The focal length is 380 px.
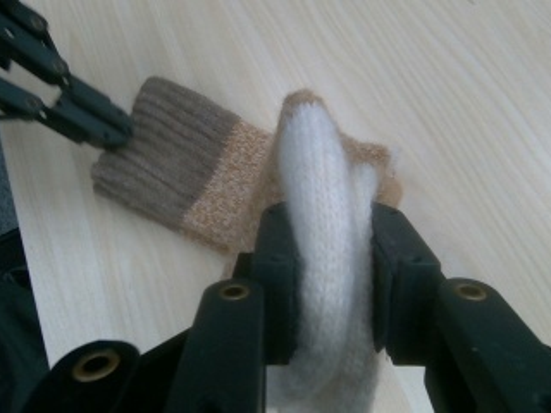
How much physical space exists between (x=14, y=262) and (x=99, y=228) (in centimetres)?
23.0

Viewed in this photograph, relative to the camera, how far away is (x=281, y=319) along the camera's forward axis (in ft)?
0.25

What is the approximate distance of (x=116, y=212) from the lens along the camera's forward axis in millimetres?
263

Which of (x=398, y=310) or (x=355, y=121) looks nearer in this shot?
(x=398, y=310)

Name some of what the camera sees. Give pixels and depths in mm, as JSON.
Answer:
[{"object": "dark brown ribbed cuff", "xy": [159, 159], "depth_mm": 239}]

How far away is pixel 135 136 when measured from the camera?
0.777 ft

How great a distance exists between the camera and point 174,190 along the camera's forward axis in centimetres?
23.9

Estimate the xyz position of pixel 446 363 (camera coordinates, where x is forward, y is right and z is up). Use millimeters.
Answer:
(64, 30, -28)

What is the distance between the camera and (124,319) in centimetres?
24.0

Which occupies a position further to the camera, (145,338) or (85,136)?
(145,338)

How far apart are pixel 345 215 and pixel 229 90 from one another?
9.02 inches

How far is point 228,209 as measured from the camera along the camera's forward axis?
243mm

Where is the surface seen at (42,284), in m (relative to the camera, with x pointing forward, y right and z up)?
(0.249, -0.151, -0.051)

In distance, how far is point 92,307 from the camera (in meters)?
0.24

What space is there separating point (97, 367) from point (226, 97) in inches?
10.00

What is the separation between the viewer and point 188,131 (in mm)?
246

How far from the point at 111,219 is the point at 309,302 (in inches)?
8.58

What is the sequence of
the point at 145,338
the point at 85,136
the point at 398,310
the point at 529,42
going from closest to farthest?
1. the point at 398,310
2. the point at 85,136
3. the point at 145,338
4. the point at 529,42
